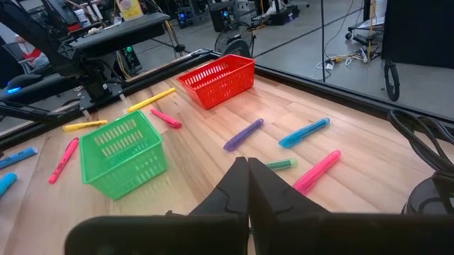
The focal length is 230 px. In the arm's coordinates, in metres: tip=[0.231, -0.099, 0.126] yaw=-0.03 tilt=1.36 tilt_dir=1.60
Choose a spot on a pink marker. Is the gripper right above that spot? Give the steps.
Pink marker: at (303, 185)
Where the gripper would land: below the image
Gap right in the image ≈ 0.045 m
Gap up in the image ≈ 0.102 m
Image right, in the arm's axes = (cos(yaw), sin(yaw)) = (cos(-0.03), sin(-0.03)) = (1.000, -0.030)
Image up, in the arm's axes = (-sin(yaw), cos(yaw)) = (0.030, 1.000)
Move = gap right × image right + gap up × image up = 0.045 × (1.000, -0.030) + 0.102 × (0.030, 1.000) = (0.048, 0.101) m
Goal = tip + move = (0.231, -0.099) + (0.048, 0.101) = (0.279, 0.002) m
Distance to move = √(0.048² + 0.101²) = 0.112 m
Lined up (within 0.02 m)? 0.112 ≥ 0.02, so no
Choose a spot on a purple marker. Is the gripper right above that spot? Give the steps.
Purple marker: at (232, 144)
Where the gripper would land: below the image
Gap right in the image ≈ -0.035 m
Gap up in the image ≈ 0.204 m
Image right, in the arm's axes = (cos(yaw), sin(yaw)) = (cos(-0.03), sin(-0.03)) = (1.000, -0.030)
Image up, in the arm's axes = (-sin(yaw), cos(yaw)) = (0.030, 1.000)
Move = gap right × image right + gap up × image up = -0.035 × (1.000, -0.030) + 0.204 × (0.030, 1.000) = (-0.029, 0.205) m
Goal = tip + move = (0.231, -0.099) + (-0.029, 0.205) = (0.202, 0.106) m
Distance to move = √((-0.029)² + 0.205²) = 0.207 m
Lined up (within 0.02 m)? 0.207 ≥ 0.02, so no
